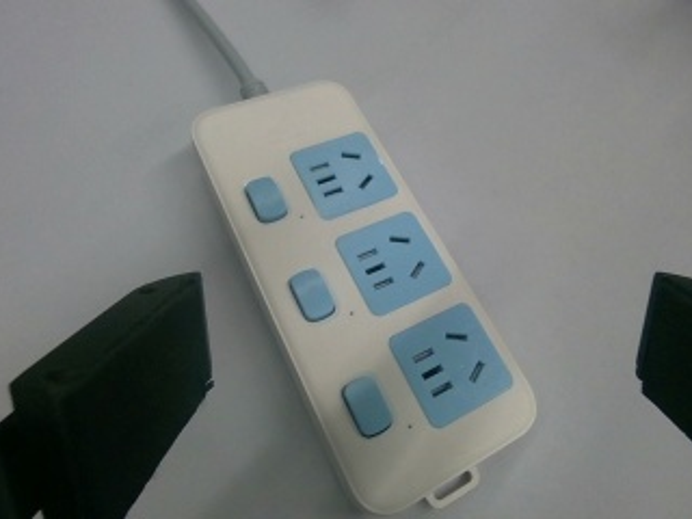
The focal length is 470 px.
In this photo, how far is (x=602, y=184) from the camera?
238mm

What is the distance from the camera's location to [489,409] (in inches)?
6.16

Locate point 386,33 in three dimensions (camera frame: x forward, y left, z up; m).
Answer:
(0.270, -0.023, 0.131)

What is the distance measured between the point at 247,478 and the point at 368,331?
67 mm

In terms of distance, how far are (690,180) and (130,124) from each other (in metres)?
0.29

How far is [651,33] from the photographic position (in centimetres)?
29.6

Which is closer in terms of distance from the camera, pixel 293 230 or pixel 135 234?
pixel 293 230

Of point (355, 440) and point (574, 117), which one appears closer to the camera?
point (355, 440)

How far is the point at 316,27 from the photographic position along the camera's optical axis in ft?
0.87

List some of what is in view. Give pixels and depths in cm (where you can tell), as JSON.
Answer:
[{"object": "power strip", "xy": [364, 293], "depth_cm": 17.1}, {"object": "cord", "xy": [217, 35]}]

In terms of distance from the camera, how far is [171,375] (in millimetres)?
80

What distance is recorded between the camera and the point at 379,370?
0.525ft

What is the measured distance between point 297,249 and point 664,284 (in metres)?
0.12

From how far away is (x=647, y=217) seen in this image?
23.2cm

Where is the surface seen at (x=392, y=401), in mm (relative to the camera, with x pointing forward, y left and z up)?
(156, -16, -47)

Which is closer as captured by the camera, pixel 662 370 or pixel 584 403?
pixel 662 370

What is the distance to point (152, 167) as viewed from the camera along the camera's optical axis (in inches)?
8.52
